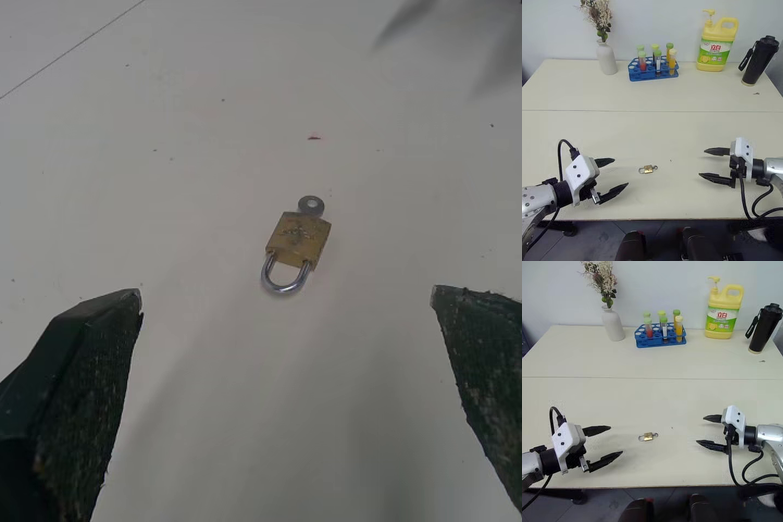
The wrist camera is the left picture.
Operator: Let me know the depth of the key at pixel (312, 205).
Robot: 20.4 cm
Operator: Where along the depth axis is the surface at (335, 235), counting from the camera?
Robot: 19.6 cm
Operator: Give the depth of the surface at (212, 464) relative to the camera.
Robot: 13.9 cm
Operator: how far away is the surface at (276, 443) from the camera in this shot
Robot: 14.4 cm
Operator: How far into the scene is the surface at (363, 496), counting from the camera?
Robot: 12.7 cm
Operator: Guess how far the surface at (62, 329) is from the lens.
Robot: 7.2 cm
